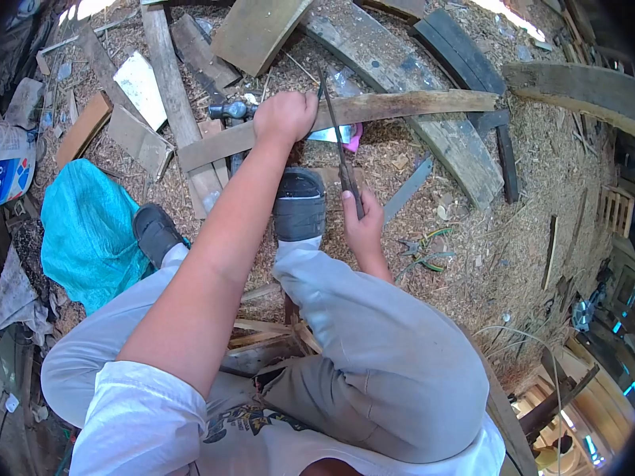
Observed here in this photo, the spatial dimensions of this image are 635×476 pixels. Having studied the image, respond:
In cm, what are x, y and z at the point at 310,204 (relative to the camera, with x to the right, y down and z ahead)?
(-1.4, -6.6, 47.6)

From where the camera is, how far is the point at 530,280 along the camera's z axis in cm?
68.6

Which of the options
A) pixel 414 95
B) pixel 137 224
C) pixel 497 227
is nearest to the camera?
pixel 414 95

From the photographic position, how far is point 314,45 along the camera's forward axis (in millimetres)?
379

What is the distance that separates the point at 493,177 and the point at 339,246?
1.461 ft

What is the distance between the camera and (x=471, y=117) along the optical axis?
18.01 inches

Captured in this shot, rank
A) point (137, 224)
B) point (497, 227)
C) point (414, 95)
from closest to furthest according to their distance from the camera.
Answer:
1. point (414, 95)
2. point (137, 224)
3. point (497, 227)

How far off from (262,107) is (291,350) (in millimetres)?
480

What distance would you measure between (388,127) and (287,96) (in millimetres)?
235

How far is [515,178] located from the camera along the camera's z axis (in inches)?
19.68

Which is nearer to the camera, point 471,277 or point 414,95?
point 414,95

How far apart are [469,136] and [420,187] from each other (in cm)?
18.3

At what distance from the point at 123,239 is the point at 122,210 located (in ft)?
0.24

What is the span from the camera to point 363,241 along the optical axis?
1.360ft

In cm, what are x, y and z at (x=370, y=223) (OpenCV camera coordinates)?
(9.1, -2.6, 41.1)

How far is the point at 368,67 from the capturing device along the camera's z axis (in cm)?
37.5

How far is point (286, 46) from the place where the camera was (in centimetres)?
37.7

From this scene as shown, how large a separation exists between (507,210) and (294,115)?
667 millimetres

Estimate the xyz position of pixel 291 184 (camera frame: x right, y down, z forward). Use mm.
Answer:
(-48, -103, 456)

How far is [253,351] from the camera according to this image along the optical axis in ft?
1.56

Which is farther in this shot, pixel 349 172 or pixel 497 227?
pixel 497 227

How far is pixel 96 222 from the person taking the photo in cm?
38.3

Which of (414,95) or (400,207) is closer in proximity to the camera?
(414,95)
